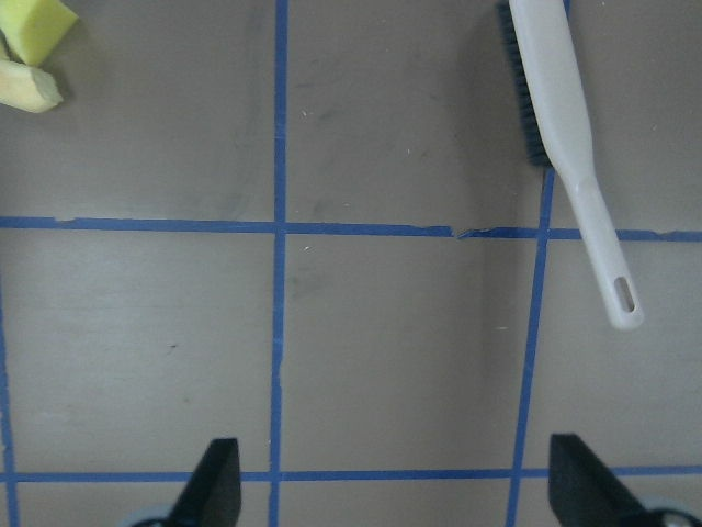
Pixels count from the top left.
Farther one, the spot at (104, 86) or the spot at (470, 356)?
the spot at (470, 356)

Looking at this photo, what's the depth of the spot at (423, 318) (millimetres)? A rough figure will do.
around 471 millimeters

distance camera the spot at (524, 247)
(Unit: millimetres) A rough figure will do.
around 465 millimeters

Need depth of the spot at (385, 437) from the camera. (Unit: millimetres) A rough figure will do.
around 490 millimeters

how far away is the spot at (158, 243) from the camera in this shot
(Unit: millimetres) A rough figure will do.
around 442 millimeters

